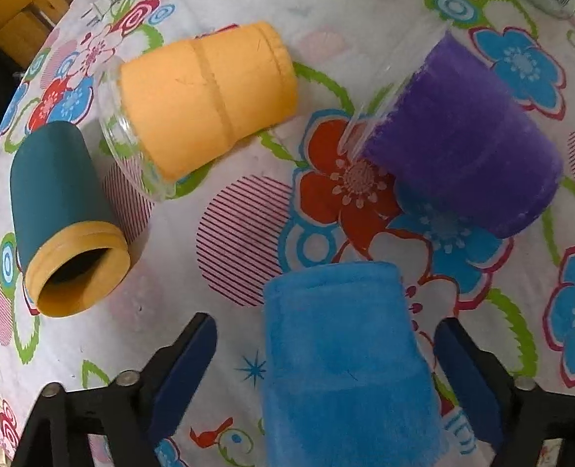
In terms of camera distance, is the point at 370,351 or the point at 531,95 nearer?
the point at 370,351

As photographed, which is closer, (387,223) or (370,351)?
(370,351)

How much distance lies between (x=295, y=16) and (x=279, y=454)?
0.794 feet

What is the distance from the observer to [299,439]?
2.97 inches

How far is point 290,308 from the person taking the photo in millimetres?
96

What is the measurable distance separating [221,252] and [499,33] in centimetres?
24.8

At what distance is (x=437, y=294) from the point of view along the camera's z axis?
13.0cm

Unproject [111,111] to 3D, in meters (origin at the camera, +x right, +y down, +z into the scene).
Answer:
(-0.070, -0.047, 0.098)

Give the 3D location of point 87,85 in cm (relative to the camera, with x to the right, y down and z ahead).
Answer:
(-18.0, -12.7, 20.0)

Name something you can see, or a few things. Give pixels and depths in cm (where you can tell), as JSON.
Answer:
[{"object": "wooden chair", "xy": [25, 13]}, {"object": "orange cup", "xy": [206, 97], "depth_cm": 10.9}, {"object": "teal cup", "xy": [58, 214]}, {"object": "blue cup", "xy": [345, 373], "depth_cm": 8.1}, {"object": "flowered tablecloth", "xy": [247, 234], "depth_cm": 15.0}, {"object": "purple cup", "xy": [463, 141], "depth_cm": 8.6}]

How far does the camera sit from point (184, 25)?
191 mm

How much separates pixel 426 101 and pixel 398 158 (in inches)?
1.00

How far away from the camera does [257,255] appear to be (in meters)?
0.148

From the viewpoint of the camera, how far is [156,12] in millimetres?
203

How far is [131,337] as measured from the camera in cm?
15.2

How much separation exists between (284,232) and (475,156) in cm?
9.3

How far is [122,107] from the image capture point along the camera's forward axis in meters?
0.098

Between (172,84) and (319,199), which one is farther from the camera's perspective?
(319,199)
